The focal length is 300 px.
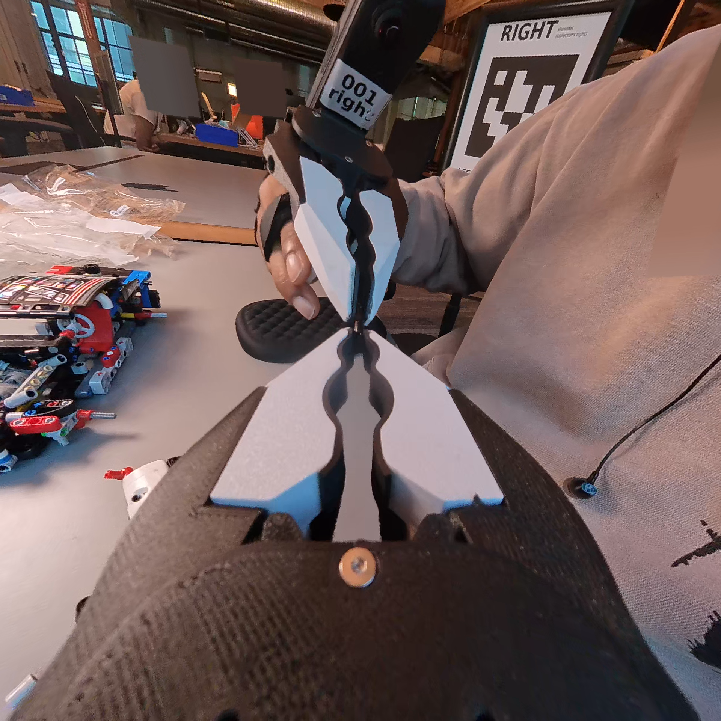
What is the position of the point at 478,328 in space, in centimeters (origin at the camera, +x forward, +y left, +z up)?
(27.3, -10.6, 2.9)

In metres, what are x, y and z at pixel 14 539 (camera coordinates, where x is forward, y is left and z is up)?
(0.168, 0.193, -0.099)

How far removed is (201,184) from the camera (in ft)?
3.046

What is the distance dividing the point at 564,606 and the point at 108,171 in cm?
128.6

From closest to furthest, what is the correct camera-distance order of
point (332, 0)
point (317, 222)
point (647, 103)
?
point (317, 222) → point (647, 103) → point (332, 0)

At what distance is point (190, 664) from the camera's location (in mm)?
40

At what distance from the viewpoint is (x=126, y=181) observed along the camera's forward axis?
0.802 metres

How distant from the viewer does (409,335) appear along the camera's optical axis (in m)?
0.563

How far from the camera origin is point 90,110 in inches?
84.56

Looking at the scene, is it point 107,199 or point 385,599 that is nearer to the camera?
point 385,599

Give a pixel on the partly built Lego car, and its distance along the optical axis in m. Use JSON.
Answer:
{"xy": [58, 331], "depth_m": 0.253}

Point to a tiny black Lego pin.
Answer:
(357,327)

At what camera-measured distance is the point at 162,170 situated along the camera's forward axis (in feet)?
3.396

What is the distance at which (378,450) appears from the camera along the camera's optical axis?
0.075m

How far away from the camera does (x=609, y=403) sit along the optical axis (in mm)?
180

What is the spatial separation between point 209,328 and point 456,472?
367mm

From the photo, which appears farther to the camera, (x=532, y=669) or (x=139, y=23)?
(x=139, y=23)

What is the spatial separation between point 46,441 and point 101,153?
4.661 feet

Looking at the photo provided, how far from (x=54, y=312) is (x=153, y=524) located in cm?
27.2
